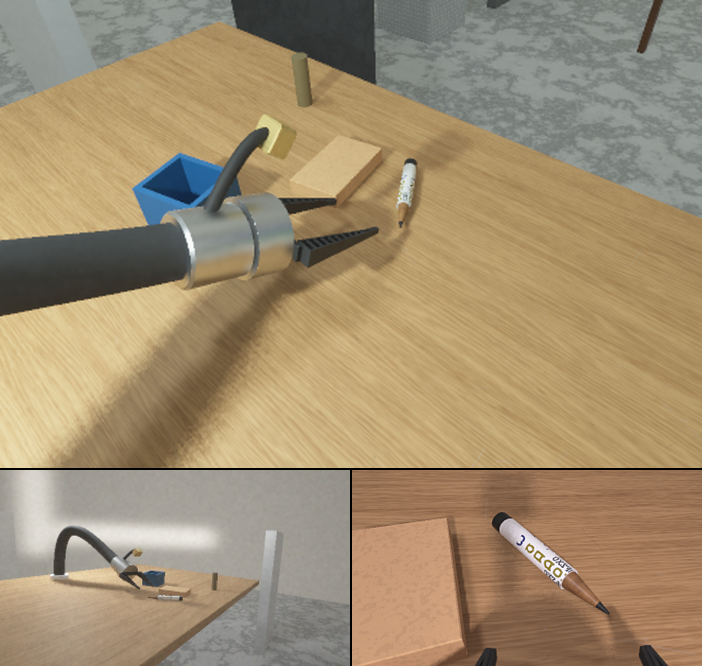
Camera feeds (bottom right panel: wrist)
Operator: What advance is still needed to bring the fingertips level with the marker at column 545, row 559? A rough figure will do.
Robot: 0.09 m.
Operator: left or right for the marker at column 545, row 559
Robot: Left.
Operator: What forward advance puts the fingertips level with the box at column 390, row 608? A rough figure will do.
Robot: 0.03 m.
Operator: How far apart sideways are the gripper tips and the box at column 390, row 608, and in what direction? A rough figure will do.
Robot: 0.10 m left.
